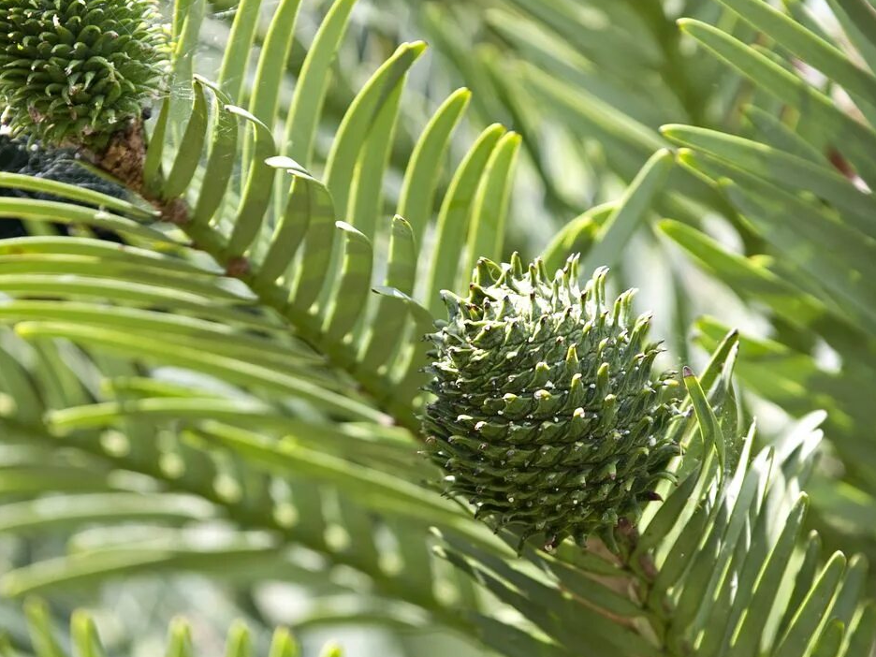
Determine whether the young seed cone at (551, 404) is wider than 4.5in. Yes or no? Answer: No.
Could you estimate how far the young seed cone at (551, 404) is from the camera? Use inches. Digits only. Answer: 22.7
